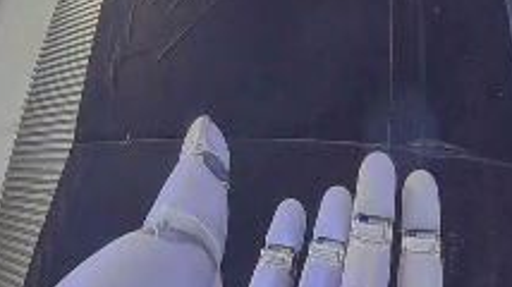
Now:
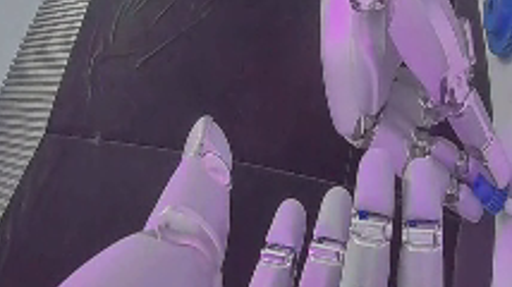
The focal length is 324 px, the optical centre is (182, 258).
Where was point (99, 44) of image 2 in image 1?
[117, 44]
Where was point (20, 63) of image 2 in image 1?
[39, 79]
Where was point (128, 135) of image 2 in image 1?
[158, 129]
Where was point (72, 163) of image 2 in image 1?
[106, 168]
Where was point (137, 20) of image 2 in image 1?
[153, 13]
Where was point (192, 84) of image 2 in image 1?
[218, 67]
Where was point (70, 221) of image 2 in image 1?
[110, 226]
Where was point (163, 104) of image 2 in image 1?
[191, 92]
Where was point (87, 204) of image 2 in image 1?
[125, 206]
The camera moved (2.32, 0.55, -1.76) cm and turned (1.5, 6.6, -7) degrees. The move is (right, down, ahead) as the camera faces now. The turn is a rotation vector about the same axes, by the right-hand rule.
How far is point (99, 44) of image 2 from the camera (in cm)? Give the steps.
In image 1: (117, 44)
Lens distortion: too large to triangulate
Estimated depth ≈ 107.2 cm
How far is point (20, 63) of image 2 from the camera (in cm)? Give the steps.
In image 1: (39, 79)
Lens distortion: too large to triangulate
Estimated depth ≈ 130.7 cm
